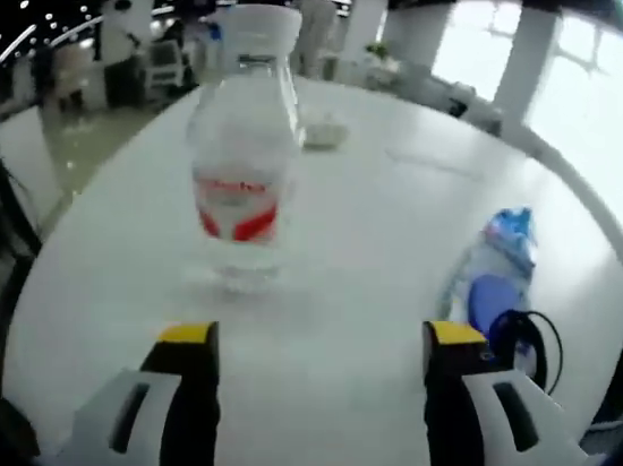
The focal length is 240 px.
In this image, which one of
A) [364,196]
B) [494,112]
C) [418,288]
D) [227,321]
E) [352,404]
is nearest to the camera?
[352,404]

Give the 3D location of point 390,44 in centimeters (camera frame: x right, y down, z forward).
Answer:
(165.8, -401.5, 375.9)

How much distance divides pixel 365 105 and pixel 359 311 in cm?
62.0

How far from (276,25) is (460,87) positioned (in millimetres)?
3061

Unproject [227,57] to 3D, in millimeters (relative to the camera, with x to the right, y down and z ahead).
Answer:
(-33, -68, 70)

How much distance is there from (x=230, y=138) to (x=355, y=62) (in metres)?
2.942

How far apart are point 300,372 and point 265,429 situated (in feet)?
0.154

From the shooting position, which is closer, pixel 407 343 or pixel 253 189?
pixel 253 189

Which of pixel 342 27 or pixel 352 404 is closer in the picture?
pixel 352 404

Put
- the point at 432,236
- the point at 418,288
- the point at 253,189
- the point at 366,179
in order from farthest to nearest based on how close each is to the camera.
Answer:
1. the point at 366,179
2. the point at 432,236
3. the point at 418,288
4. the point at 253,189

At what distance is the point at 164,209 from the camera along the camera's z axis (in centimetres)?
21.5

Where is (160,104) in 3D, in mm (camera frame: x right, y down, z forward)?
(-1727, -1433, 2037)

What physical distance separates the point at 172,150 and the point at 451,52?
14.669ft

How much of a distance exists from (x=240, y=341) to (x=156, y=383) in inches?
3.70

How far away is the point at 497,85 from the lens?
6.143 feet

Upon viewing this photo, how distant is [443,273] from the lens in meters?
0.223

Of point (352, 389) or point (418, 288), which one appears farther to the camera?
point (418, 288)

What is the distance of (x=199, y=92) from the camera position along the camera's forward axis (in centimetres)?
49.9

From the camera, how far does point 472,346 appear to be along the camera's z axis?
2.71 inches

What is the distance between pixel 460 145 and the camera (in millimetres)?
583

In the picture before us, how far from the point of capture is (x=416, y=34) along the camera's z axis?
3.279 metres

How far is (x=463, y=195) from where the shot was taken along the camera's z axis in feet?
1.179

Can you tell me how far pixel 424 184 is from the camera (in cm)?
34.6
